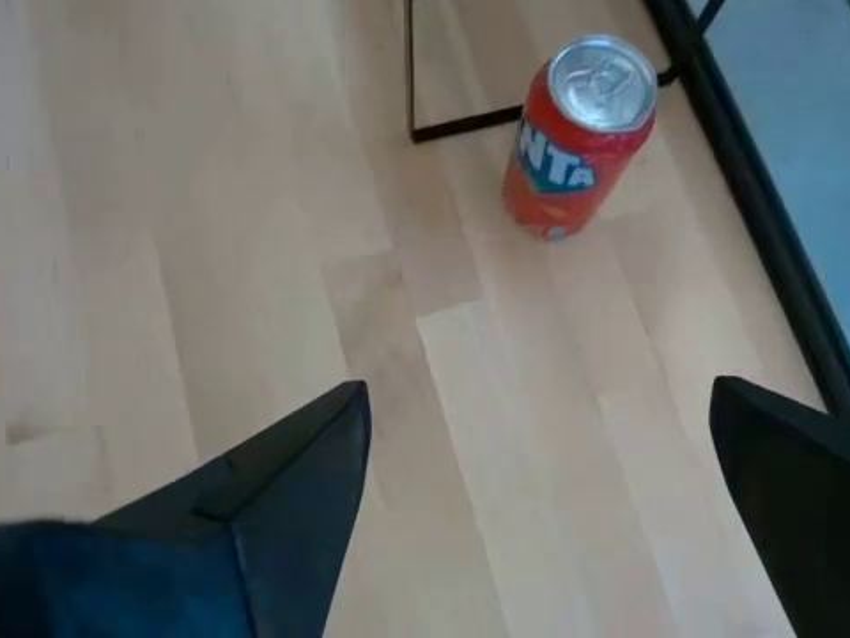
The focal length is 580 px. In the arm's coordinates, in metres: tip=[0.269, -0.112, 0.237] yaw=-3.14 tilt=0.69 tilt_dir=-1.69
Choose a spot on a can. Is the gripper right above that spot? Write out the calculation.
Can: at (587, 121)
Where the gripper would land: (463, 483)
Offset right in the picture: about 0.048 m
Offset up in the picture: about 0.158 m
Picture right, in the arm's axes = (cos(yaw), sin(yaw)) = (cos(-3.14), sin(-3.14)) = (-1.000, -0.002)
Picture up, in the arm's axes = (-sin(yaw), cos(yaw)) = (0.002, -1.000)
Move = offset right * picture right + offset up * picture up = 0.048 * (-1.000, -0.002) + 0.158 * (0.002, -1.000) = (-0.048, -0.158) m
Target = tip + move = (0.269, -0.112) + (-0.048, -0.158) = (0.221, -0.270) m
Length of the move = sqrt((-0.048)^2 + (-0.158)^2) = 0.165 m
Lined up (within 0.02 m)? 0.165 >= 0.02, so no
